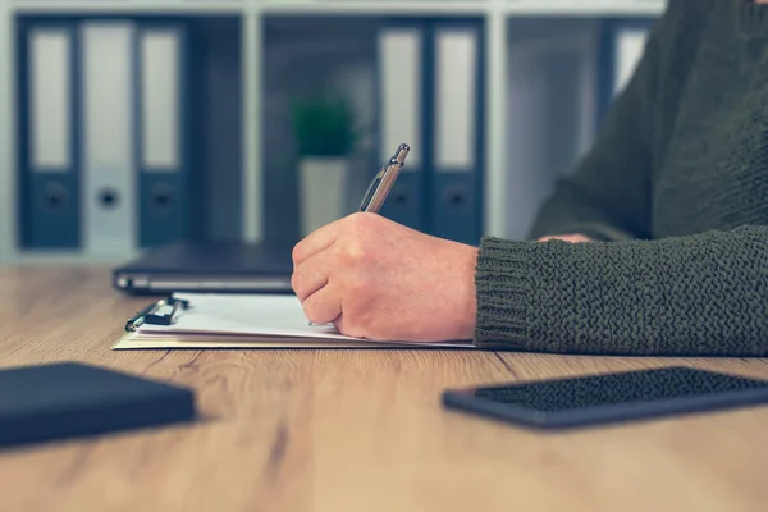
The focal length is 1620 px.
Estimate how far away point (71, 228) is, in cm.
214.3
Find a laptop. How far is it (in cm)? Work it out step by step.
Position in the image: (208, 269)
Opposite edges: (113, 273), (292, 266)
Size in the image = √((292 - 113)² + (273 - 266)²) = 179 px
Actual size ≈ 15.6 cm
Distance from the camera = focal length · actual size / size in the image = 1620 · 15.6 / 179 = 141.2 cm
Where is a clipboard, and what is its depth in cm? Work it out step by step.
Position in the image: (241, 327)
Opposite edges: (128, 319), (476, 347)
Size in the image = √((476 - 128)² + (347 - 319)²) = 349 px
Actual size ≈ 25.2 cm
Distance from the camera = focal length · actual size / size in the image = 1620 · 25.2 / 349 = 117.0 cm
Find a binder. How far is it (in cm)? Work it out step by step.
Position in the image: (109, 137)
Opposite edges: (106, 22), (109, 252)
Size in the image = √((109 - 106)² + (252 - 22)²) = 230 px
Actual size ≈ 30.3 cm
Distance from the camera = focal length · actual size / size in the image = 1620 · 30.3 / 230 = 213.4 cm
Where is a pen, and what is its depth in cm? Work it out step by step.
Position in the image: (383, 183)
Opposite edges: (310, 325), (405, 144)
Size in the image = √((405 - 310)² + (325 - 144)²) = 204 px
Actual size ≈ 15.3 cm
Distance from the camera = focal length · actual size / size in the image = 1620 · 15.3 / 204 = 121.5 cm
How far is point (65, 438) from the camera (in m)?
0.91
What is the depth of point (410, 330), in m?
1.14
